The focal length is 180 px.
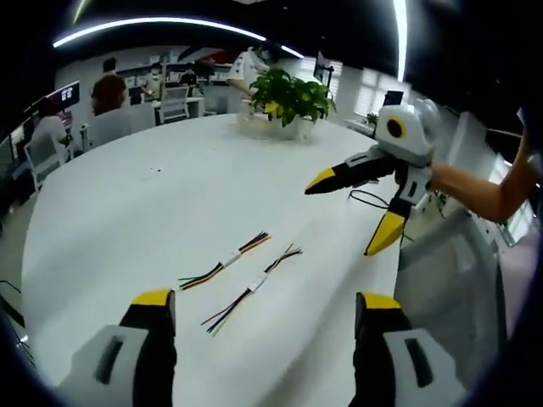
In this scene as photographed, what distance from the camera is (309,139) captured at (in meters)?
0.846

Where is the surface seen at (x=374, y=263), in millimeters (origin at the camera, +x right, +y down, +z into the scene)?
(191, 99, 268)

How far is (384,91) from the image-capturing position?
347.4cm

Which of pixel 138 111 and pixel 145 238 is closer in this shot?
pixel 145 238

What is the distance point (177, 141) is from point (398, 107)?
716mm

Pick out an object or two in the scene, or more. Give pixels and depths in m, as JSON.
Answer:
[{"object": "potted plant", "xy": [291, 100], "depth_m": 0.631}, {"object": "white table", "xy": [127, 212], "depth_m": 0.274}]

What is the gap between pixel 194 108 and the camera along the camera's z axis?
3007 mm

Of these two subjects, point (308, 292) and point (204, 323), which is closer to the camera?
point (204, 323)

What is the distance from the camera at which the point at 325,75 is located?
1854 mm

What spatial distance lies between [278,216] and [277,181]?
134mm

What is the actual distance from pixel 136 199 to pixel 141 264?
0.179 metres

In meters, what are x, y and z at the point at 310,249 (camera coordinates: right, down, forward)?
(0.069, 0.068, 0.280)

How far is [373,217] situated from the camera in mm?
380

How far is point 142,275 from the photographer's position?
18.9 centimetres

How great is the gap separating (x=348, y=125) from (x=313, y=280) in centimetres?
375.5

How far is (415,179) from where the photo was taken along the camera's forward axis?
5.77 inches

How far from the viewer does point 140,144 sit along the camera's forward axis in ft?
1.860

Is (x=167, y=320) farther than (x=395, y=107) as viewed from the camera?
No
